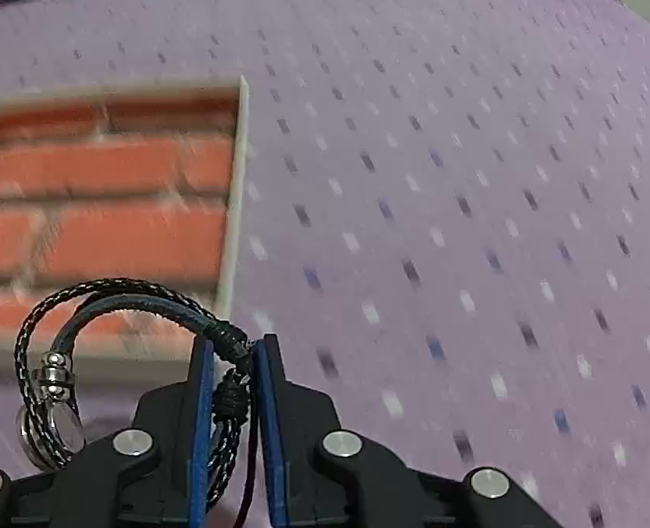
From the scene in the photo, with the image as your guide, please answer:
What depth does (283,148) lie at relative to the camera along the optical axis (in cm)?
33.1

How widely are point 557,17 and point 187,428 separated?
2.661 feet

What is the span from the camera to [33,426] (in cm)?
10.3

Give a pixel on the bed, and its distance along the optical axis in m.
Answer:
(501, 204), 0.300 m

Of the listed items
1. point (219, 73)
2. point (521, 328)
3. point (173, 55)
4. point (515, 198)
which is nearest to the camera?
point (521, 328)

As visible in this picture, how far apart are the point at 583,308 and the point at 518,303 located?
1.64 inches

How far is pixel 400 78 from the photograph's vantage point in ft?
1.386

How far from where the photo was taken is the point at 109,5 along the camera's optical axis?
2.023 feet

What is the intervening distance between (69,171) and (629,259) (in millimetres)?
385

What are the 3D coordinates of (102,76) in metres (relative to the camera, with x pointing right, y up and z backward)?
(-0.211, 0.183, -0.408)

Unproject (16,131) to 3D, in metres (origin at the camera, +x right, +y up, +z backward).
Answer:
(-0.255, 0.111, -0.333)

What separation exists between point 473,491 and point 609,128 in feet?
1.425

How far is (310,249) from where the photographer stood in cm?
26.3

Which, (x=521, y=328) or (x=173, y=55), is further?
(x=173, y=55)

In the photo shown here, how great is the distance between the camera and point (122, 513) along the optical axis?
0.201ft

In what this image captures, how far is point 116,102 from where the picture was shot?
0.335 meters

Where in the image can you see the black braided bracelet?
(105, 318)

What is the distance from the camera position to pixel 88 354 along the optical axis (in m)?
0.171

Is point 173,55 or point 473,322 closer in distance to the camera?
point 473,322
